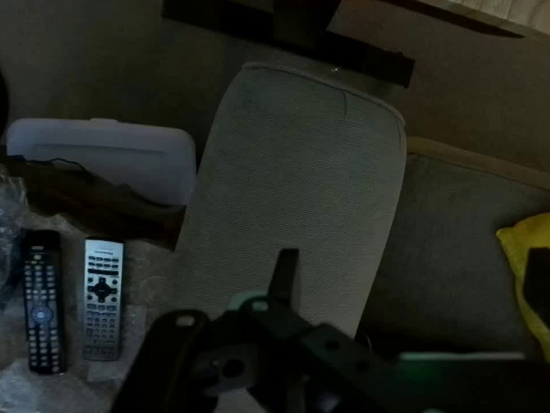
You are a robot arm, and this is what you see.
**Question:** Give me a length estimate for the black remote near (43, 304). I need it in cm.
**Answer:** 20.9 centimeters

